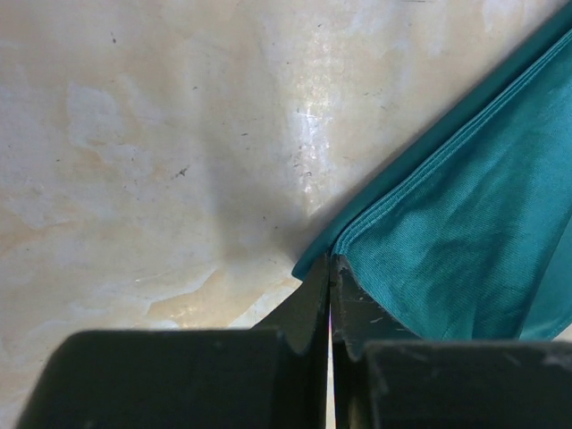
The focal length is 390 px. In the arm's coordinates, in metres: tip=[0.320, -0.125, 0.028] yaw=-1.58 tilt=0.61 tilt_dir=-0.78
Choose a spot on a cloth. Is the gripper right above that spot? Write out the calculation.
Cloth: at (508, 218)
Going straight down, the gripper lands at: (317, 248)
Offset right in the image ≈ 0.108 m
Offset up in the image ≈ -0.007 m, ignoring height (the point only appears above the landing spot because of the viewpoint)
Image right, in the arm's axes = (cos(yaw), sin(yaw)) = (cos(-1.58), sin(-1.58)) = (-0.009, -1.000)
Image up, in the arm's axes = (-sin(yaw), cos(yaw)) = (1.000, -0.009)
Move = offset right · image right + offset up · image up = 0.108 · (-0.009, -1.000) + (-0.007) · (1.000, -0.009) = (-0.008, -0.108) m
New position = tip + move = (0.320, -0.125) + (-0.008, -0.108) = (0.312, -0.233) m
Distance to move = √((-0.008)² + (-0.108)²) = 0.108 m
Lined up (within 0.02 m)? 0.108 ≥ 0.02, so no
